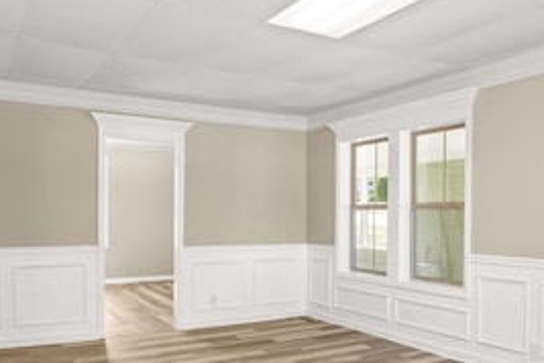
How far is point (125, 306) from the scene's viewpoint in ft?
26.3

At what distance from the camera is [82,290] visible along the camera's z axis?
19.3ft

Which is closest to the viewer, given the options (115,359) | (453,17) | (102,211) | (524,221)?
(453,17)

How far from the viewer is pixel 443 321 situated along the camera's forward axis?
488cm

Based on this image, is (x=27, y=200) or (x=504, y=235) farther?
(x=27, y=200)

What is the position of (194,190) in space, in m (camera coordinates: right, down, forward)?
(-0.82, 0.13, 6.53)

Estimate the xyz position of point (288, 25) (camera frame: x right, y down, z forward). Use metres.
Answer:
(0.14, -1.01, 3.86)

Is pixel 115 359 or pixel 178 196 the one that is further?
pixel 178 196

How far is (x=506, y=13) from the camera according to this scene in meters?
3.39

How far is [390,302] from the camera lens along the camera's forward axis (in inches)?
219

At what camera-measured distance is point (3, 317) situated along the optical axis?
5.58 metres

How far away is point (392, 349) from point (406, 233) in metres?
1.17

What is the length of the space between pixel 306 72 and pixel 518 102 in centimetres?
179

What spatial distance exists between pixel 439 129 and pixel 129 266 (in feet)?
23.3

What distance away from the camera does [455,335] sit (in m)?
4.72

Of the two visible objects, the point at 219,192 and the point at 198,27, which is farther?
the point at 219,192

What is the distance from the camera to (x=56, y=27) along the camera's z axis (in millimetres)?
4079

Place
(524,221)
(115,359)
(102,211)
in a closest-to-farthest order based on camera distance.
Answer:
(524,221) → (115,359) → (102,211)

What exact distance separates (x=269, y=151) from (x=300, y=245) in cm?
121

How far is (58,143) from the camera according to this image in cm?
593

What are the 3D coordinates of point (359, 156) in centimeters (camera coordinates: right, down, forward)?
(104, -28, 651)

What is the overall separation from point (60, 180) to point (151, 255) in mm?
5217

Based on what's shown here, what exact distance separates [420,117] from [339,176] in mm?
1482
